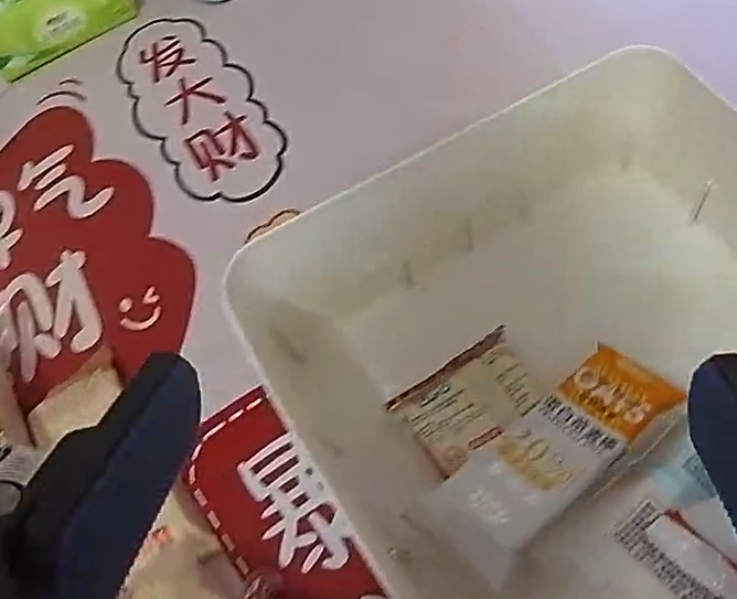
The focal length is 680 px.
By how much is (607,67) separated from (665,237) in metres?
0.101

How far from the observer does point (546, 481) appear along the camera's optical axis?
0.262m

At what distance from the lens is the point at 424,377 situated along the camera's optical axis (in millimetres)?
327

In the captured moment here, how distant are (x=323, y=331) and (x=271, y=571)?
12.1cm

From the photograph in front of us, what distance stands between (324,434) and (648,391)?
0.456 ft

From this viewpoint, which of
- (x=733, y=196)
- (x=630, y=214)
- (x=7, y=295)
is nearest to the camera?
(x=733, y=196)

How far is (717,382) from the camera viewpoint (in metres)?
0.100

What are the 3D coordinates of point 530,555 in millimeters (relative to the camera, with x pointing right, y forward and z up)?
(64, 266, -109)

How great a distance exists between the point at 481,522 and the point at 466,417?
0.191ft

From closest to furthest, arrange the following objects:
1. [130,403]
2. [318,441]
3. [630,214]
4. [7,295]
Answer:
[130,403], [318,441], [630,214], [7,295]

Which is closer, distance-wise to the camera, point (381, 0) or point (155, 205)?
point (155, 205)

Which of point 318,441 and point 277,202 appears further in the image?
point 277,202

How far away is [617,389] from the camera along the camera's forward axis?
0.279 meters

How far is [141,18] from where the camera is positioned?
51.2 centimetres

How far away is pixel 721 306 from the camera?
1.045 ft

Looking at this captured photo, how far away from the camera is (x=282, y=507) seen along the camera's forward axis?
31.2cm

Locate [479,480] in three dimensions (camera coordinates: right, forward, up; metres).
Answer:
(0.043, 0.267, -0.074)

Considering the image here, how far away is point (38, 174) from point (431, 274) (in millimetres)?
292

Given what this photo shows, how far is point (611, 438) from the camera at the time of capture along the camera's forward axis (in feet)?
0.871

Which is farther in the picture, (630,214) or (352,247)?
(630,214)

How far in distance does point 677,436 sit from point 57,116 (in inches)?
18.21

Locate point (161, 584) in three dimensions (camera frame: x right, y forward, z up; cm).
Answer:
(-9.3, 27.5, -12.9)

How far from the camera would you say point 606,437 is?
0.876 feet
